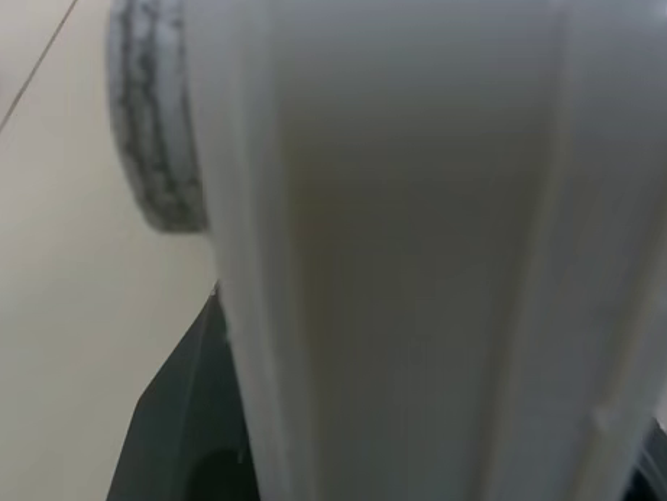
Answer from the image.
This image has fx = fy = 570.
Point <219, 81> has a depth from the camera of 2.2 inches.
From the viewpoint of this photo, point <113, 491> is 2.3 inches away.
The depth of point <220, 439> is 2.4 inches.
Point <608, 254> has a depth from the camera of 2.4 inches.
The range from the camera to point <641, 207> is 2.3 inches.
The range from the camera to point <609, 283> is 2.4 inches.
